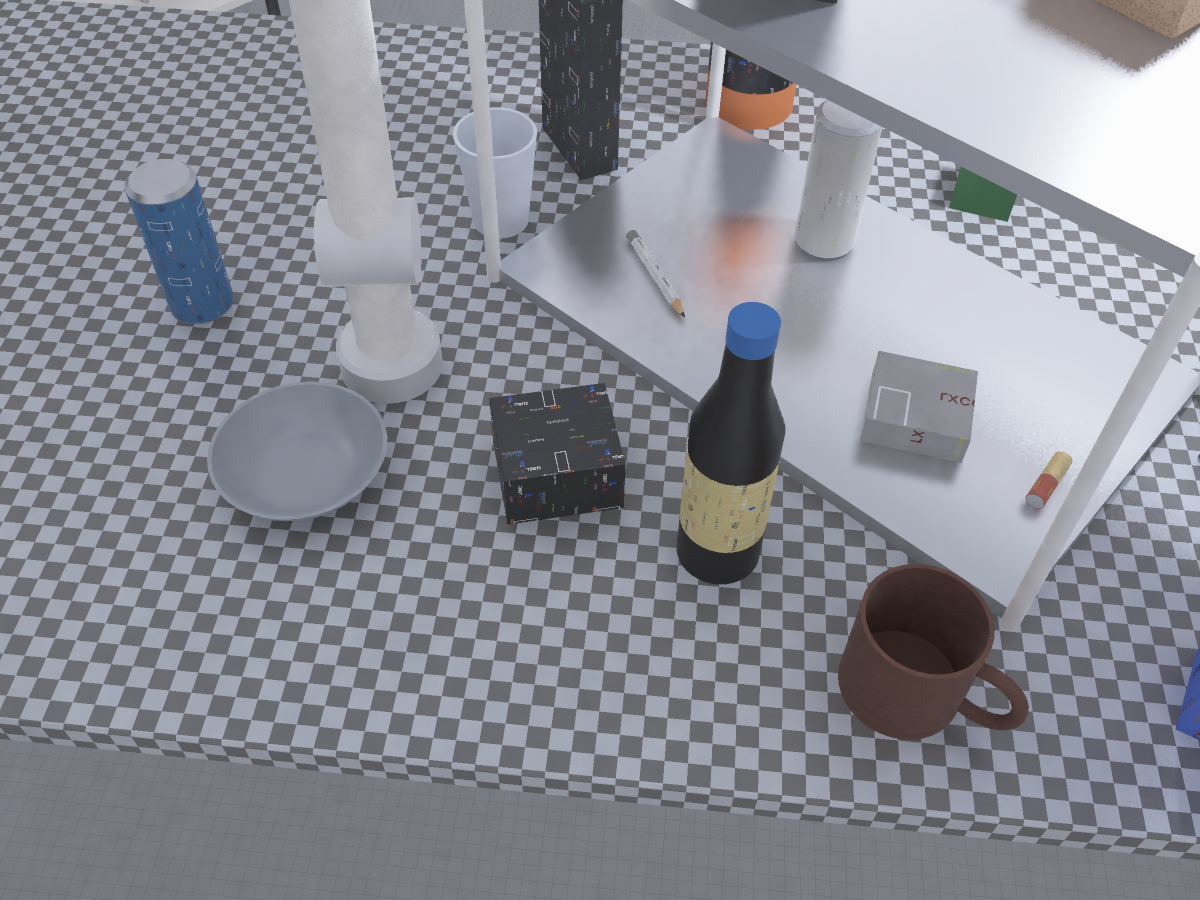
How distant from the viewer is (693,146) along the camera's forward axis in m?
1.12

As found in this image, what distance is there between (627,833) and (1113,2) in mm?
1181

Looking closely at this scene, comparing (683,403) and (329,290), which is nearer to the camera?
(683,403)

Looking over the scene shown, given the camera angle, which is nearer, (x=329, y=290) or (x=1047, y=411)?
(x=1047, y=411)

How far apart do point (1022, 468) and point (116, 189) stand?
2.728ft

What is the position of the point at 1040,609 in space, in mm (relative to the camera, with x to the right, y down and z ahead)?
(306, 111, 823)

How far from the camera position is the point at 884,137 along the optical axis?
3.801 feet

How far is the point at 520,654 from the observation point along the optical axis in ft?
2.61

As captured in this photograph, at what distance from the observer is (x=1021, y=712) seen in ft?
2.33

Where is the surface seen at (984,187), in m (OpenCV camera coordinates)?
(0.346, -0.236, 1.063)

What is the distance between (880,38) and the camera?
672 millimetres

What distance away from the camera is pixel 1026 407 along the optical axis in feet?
3.02

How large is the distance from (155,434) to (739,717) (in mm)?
492

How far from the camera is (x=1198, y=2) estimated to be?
2.181 feet

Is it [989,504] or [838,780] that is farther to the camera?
[989,504]

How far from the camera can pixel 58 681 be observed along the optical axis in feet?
2.56

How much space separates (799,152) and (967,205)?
6.61 inches

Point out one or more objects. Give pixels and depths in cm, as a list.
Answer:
- can (180, 240): 91.4 cm
- mug (924, 640): 80.2 cm
